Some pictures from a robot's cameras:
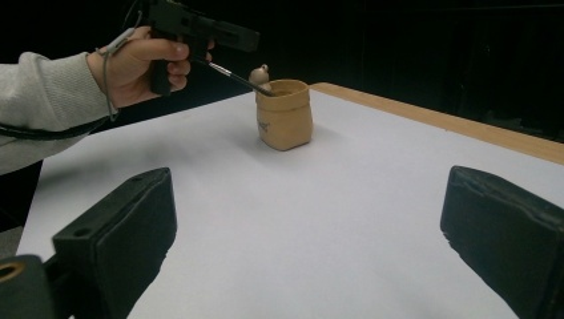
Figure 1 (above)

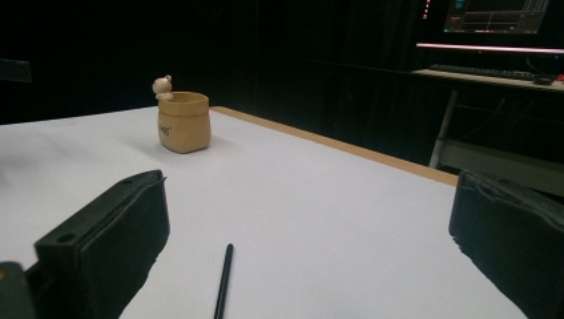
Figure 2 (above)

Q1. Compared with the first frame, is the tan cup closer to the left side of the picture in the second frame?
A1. yes

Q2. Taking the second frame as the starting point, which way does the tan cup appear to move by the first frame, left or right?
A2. right

